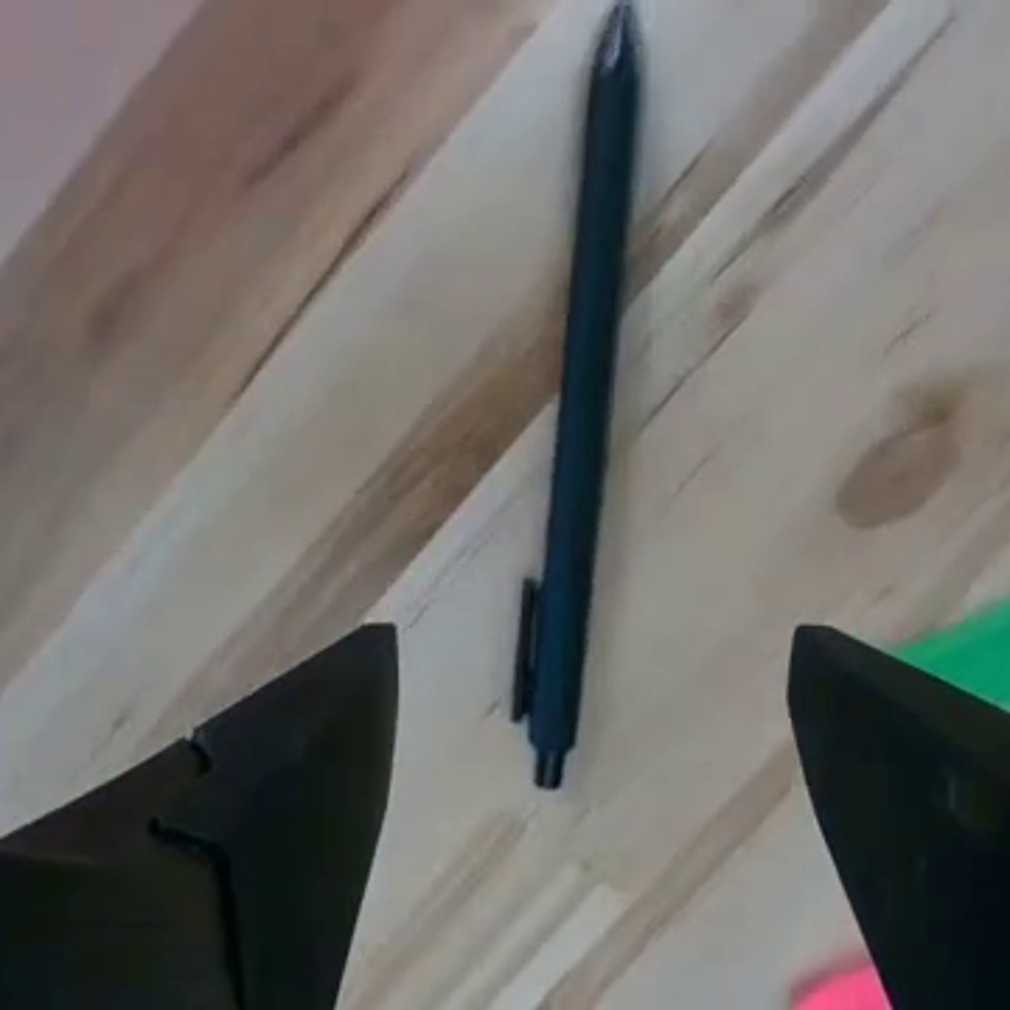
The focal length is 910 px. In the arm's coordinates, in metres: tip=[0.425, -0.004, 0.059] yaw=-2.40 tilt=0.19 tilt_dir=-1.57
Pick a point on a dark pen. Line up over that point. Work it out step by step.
Dark pen: pixel (579, 422)
Where the gripper would land: (534, 537)
Error right in the image ~ 0.007 m
Error up in the image ~ 0.023 m
Image right, in the arm's axes = (cos(yaw), sin(yaw)) = (cos(-2.40), sin(-2.40)) = (-0.737, -0.675)
Image up, in the arm's axes = (-sin(yaw), cos(yaw)) = (0.675, -0.737)
Move = error right * image right + error up * image up = 0.007 * (-0.737, -0.675) + 0.023 * (0.675, -0.737) = (0.010, -0.022) m
Target = tip + move = (0.425, -0.004) + (0.010, -0.022) = (0.435, -0.026) m
Length of the move = sqrt(0.010**2 + (-0.022)**2) = 0.024 m
Lined up before moving (within 0.02 m)? 0.024 >= 0.02, so no
